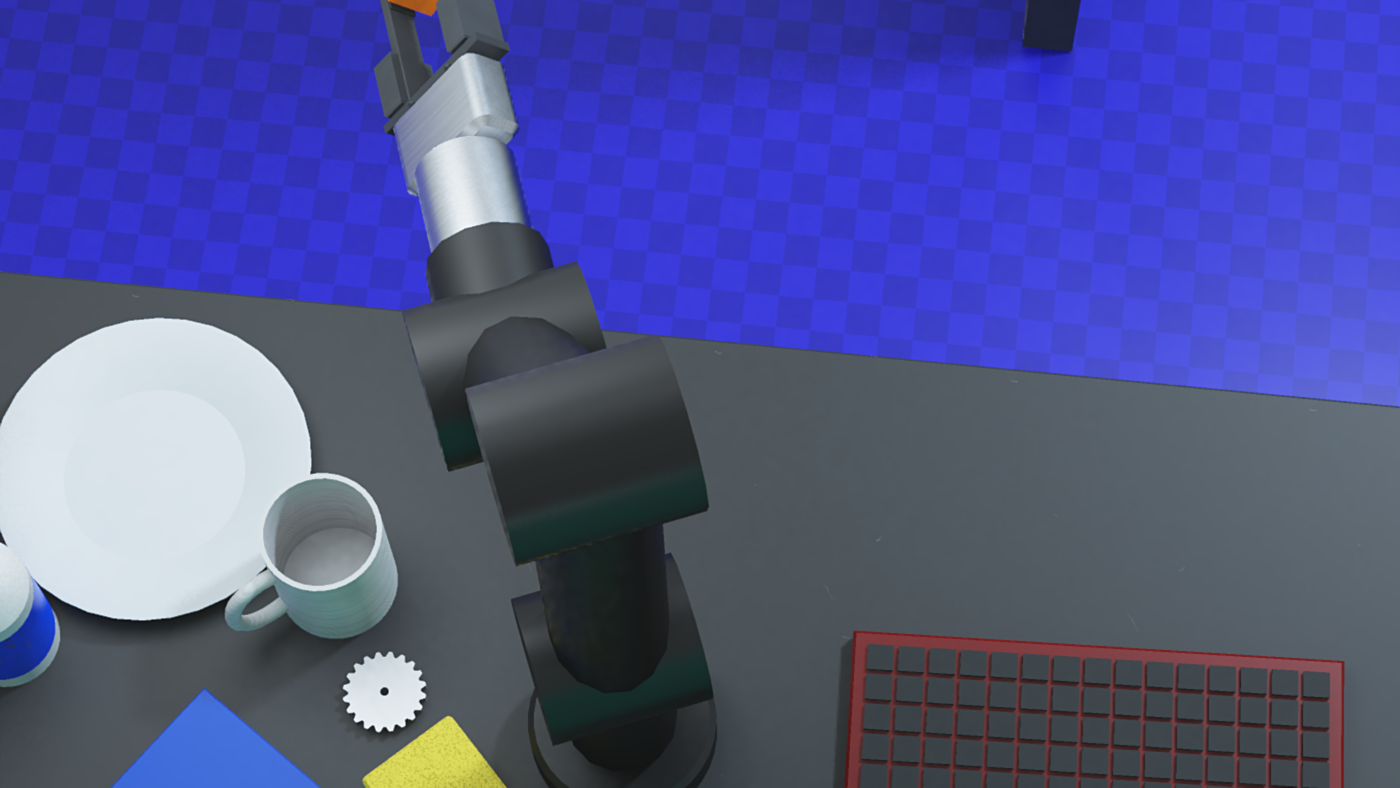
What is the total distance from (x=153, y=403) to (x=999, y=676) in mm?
564

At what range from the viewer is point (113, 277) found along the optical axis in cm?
305.8

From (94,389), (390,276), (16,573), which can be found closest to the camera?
(16,573)

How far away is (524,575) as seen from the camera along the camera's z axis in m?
2.176

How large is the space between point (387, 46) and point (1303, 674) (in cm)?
129.6

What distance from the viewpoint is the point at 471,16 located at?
6.240 feet

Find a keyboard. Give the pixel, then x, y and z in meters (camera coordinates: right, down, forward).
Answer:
(1087, 716), at (0.236, 0.196, 2.121)

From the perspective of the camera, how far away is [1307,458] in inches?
86.39

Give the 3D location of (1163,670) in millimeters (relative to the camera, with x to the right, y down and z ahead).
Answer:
(283, 169, 2128)

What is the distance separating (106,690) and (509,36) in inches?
44.22

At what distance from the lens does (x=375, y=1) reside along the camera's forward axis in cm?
315.3

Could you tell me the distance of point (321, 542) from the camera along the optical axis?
2182mm

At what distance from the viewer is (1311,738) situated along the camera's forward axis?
2.110 m

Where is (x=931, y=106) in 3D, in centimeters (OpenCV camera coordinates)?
(20.6, -25.6, 310.4)

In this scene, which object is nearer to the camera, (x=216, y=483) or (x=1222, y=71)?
(x=216, y=483)

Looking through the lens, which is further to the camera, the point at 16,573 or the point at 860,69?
the point at 860,69

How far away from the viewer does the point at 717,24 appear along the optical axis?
10.295 ft

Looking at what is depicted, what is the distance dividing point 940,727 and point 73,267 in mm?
1216

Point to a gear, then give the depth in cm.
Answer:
(378, 682), 214.4 cm
